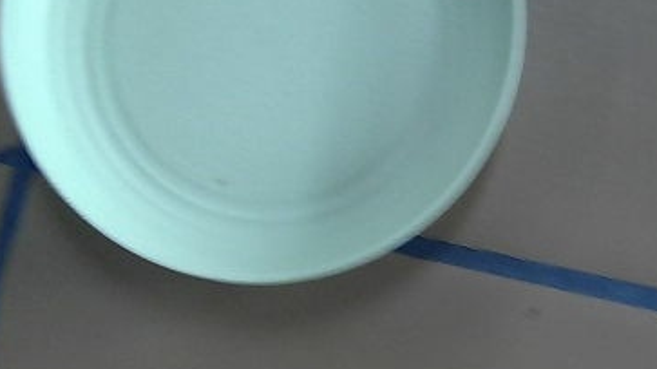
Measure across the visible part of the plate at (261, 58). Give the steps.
Real size ≈ 22.6 cm
Edges: (0, 72), (520, 72)
Size in the image = 520 − 0 = 520 px
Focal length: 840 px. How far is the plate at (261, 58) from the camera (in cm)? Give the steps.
Distance from the camera = focal length × real size ÷ size in the image = 840 × 22.6 ÷ 520 = 36.5 cm
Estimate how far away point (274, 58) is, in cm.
38.4
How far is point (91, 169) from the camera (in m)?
0.370
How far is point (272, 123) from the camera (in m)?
0.380
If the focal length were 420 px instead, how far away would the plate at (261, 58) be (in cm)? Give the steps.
Distance from the camera = focal length × real size ÷ size in the image = 420 × 22.6 ÷ 520 = 18.3 cm
